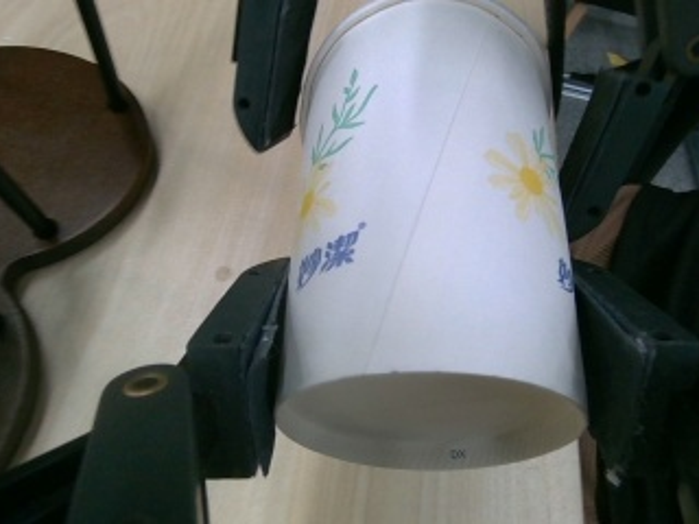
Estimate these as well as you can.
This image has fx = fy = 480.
**From where the camera stands, is pixel column 289, row 108 or pixel column 105, row 164 closer?**
Pixel column 289, row 108.

**Depth to pixel column 92, row 287, please. A rough figure will do.**
18 centimeters.

**Length of the straight line joining pixel column 92, row 287 and pixel column 105, row 164? A rough figure will do.**
5 centimeters.

**How far does the camera sit from pixel column 359, row 230? A rough figure will do.**
7 centimeters.

**Quick one: pixel column 315, row 129 nearer the lens than pixel column 695, row 160? Return a boolean.**
True

**What's the range from the camera to pixel column 263, row 169? A rough figure will do.**
22 centimeters.

**What's the distance between pixel column 289, row 108 and pixel column 359, row 230? A rough figure will do.**
7 centimeters.

